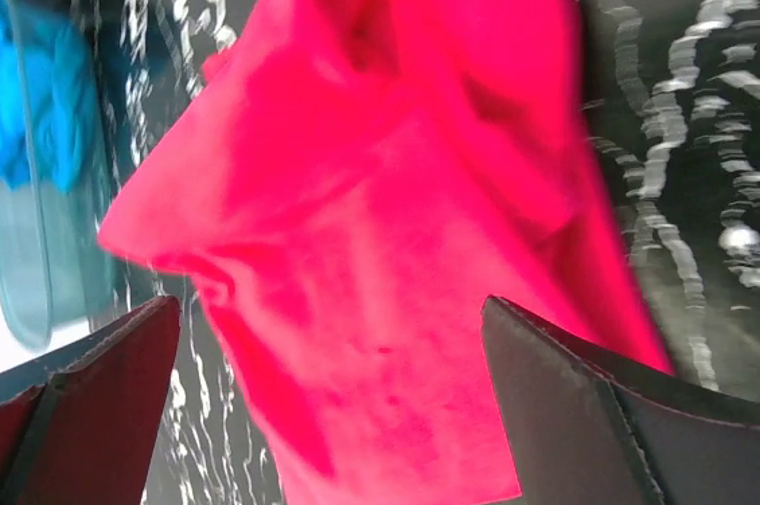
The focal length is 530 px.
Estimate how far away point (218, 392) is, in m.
0.42
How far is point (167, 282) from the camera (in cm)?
46.5
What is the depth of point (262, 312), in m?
0.24
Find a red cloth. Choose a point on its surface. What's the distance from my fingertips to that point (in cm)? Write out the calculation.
Where the fingertips would meet: pixel (328, 309), depth ≈ 14.9 cm
Red cloth: pixel (378, 167), depth ≈ 20.6 cm
Forward = object depth − fingertip depth = 20.6 − 14.9 = 5.7 cm
Right of the fingertips ≈ 1.9 cm
Down from the fingertips ≈ -4.8 cm
Distance = √(forward² + right² + down²) = √(5.7² + 1.9² + (-4.8)²) = 7.7 cm
